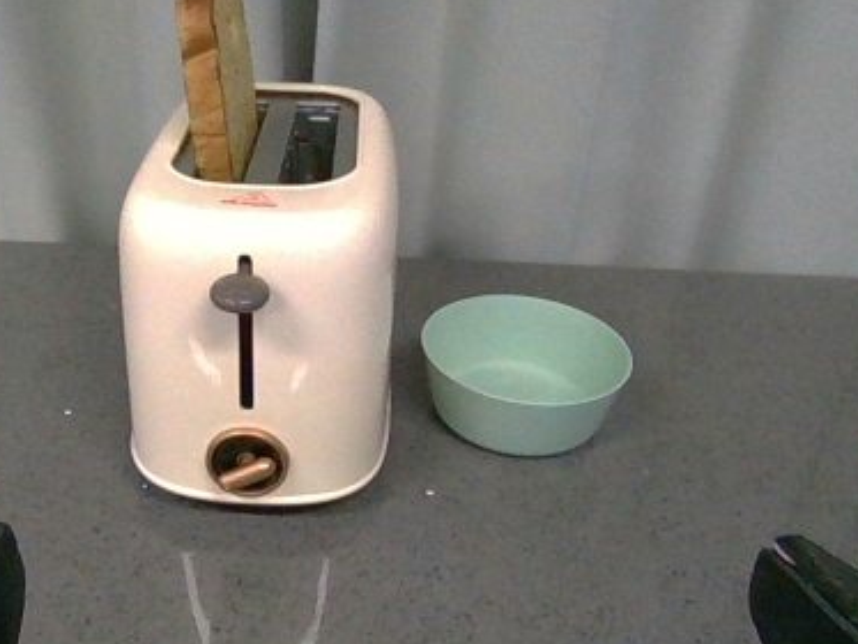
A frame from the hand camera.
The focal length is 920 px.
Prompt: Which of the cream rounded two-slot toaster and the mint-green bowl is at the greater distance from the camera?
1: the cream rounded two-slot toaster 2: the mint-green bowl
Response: 2

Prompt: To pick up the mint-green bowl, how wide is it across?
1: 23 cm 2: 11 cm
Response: 2

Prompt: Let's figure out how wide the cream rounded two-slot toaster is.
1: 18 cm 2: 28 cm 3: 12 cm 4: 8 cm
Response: 3

